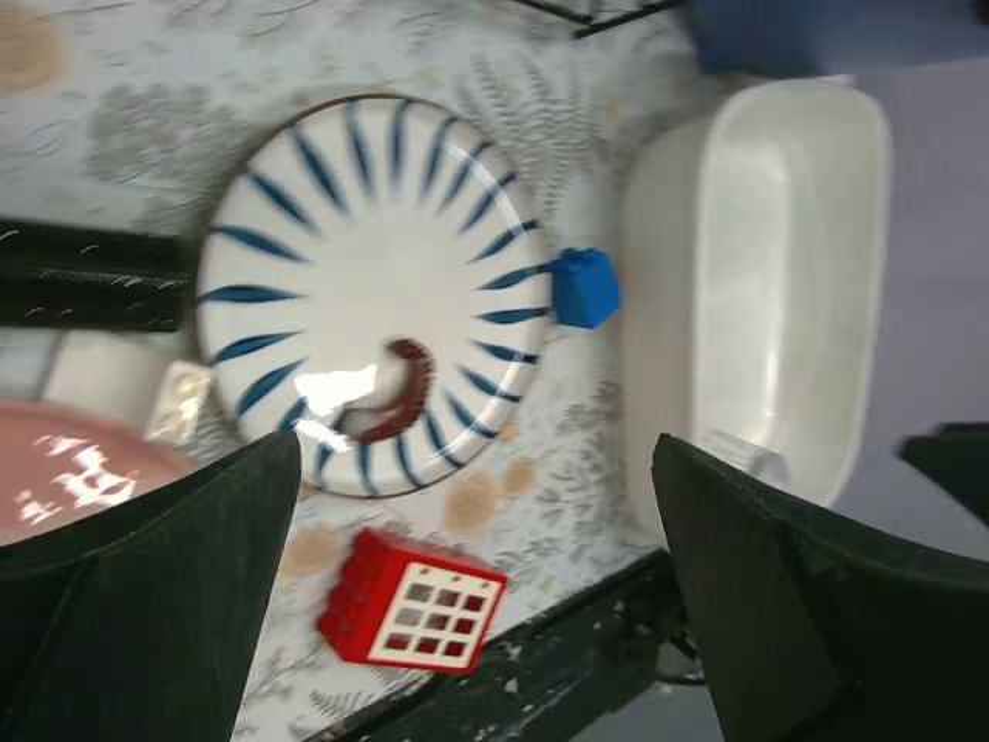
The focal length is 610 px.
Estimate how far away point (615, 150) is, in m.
0.410
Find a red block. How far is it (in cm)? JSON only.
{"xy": [414, 619], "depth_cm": 33.2}
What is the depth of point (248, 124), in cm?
26.3
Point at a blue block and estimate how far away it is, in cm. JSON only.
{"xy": [584, 288], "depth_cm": 36.8}
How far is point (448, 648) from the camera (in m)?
0.352
